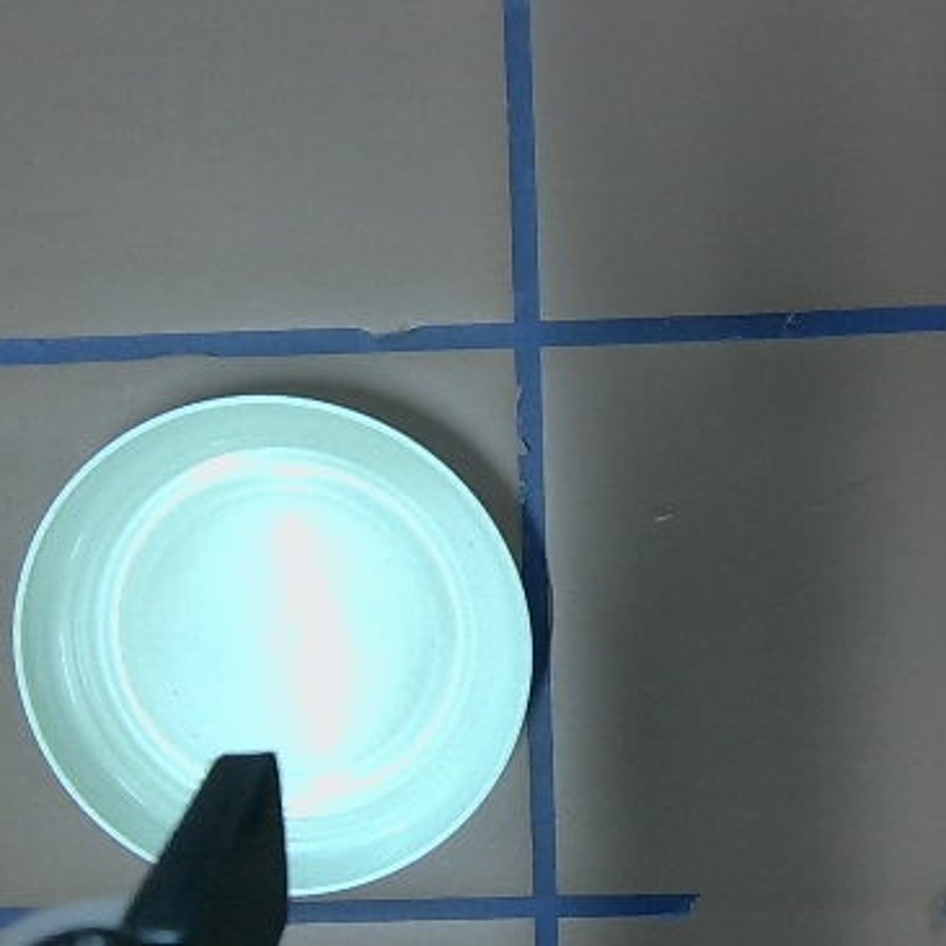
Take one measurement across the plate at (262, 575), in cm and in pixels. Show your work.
Actual size ≈ 19.7 cm
Edges: (23, 578), (525, 700)
Apparent size = √((525 − 23)² + (700 − 578)²) = 517 px
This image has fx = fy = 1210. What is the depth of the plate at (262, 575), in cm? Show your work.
Distance from the camera = focal length × actual size ÷ apparent size = 1210 × 19.7 ÷ 517 = 46.1 cm
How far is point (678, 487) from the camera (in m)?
0.466
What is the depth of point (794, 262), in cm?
44.9
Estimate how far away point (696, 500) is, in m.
0.467
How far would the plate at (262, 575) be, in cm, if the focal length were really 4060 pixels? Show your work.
Distance from the camera = focal length × actual size ÷ apparent size = 4060 × 19.7 ÷ 517 = 154.7 cm
